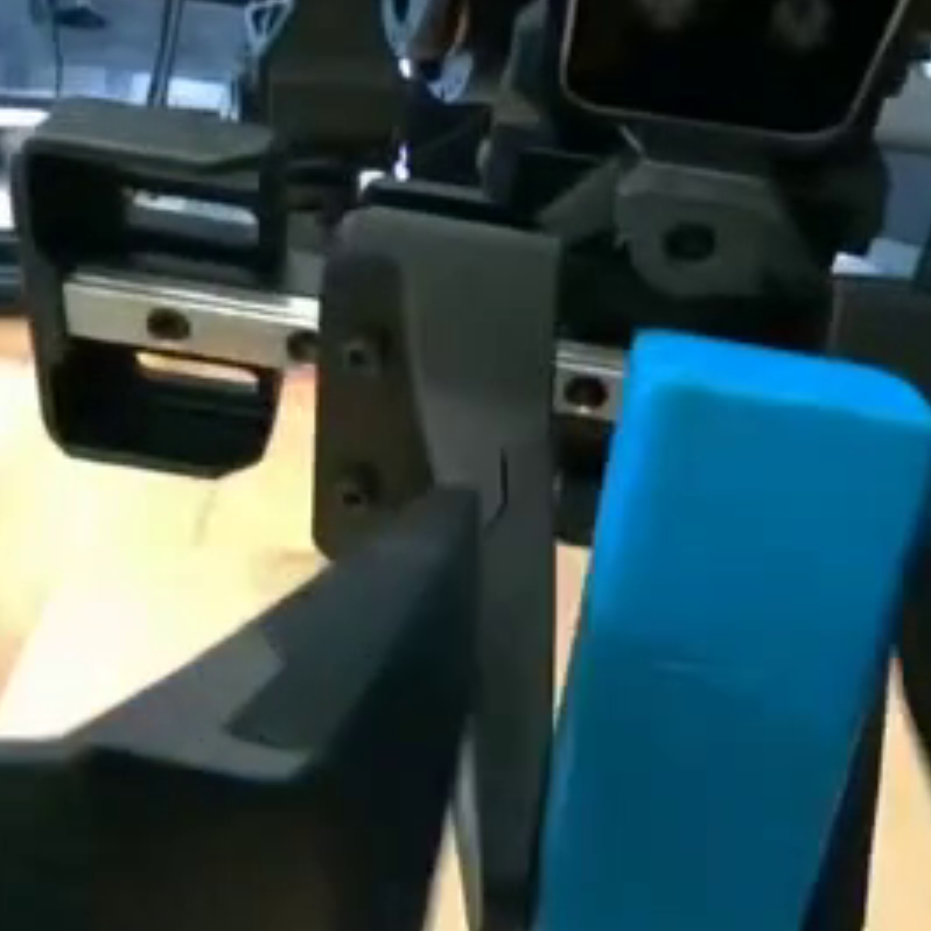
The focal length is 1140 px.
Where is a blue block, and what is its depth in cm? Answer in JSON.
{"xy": [736, 621], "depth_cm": 8.8}
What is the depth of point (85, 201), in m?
0.157
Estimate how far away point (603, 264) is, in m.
0.161
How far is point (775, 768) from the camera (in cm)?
9.2
